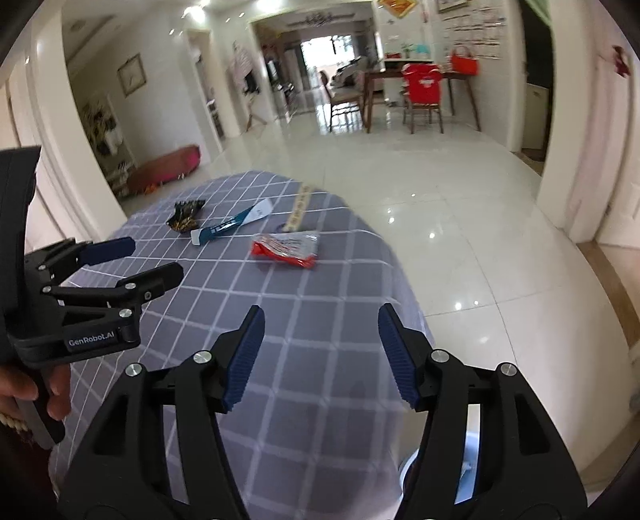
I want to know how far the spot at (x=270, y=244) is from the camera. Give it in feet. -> 0.7
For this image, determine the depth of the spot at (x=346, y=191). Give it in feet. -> 5.2
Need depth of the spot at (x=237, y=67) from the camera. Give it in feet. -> 9.2
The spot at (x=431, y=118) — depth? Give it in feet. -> 8.0
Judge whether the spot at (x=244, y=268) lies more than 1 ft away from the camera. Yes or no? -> no
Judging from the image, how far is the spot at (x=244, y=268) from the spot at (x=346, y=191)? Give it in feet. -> 4.7
